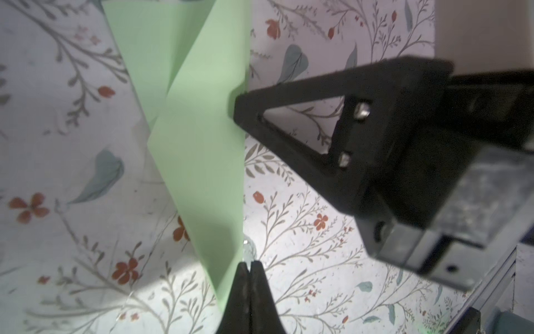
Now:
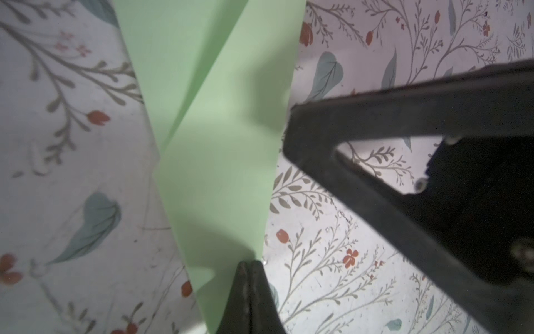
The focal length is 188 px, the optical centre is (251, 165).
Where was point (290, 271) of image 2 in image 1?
[266, 228]
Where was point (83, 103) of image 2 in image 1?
[95, 80]
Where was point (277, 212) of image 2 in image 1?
[253, 176]
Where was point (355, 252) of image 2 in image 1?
[325, 217]
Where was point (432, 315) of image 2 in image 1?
[402, 282]
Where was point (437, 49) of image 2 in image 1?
[395, 44]
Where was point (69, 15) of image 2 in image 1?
[85, 13]
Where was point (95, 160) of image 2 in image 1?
[104, 124]
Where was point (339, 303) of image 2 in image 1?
[311, 261]
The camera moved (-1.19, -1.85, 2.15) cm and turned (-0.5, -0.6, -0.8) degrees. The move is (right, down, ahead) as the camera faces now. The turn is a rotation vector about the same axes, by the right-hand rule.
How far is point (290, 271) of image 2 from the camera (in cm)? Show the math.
Same point in image 1: (266, 228)
Lens distortion: small, but non-square pixels can throw off triangulation
Depth by eye ~ 11.2 cm
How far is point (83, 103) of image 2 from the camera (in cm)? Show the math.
Same point in image 1: (95, 80)
Lens distortion: small, but non-square pixels can throw off triangulation
Depth by eye ~ 6.7 cm
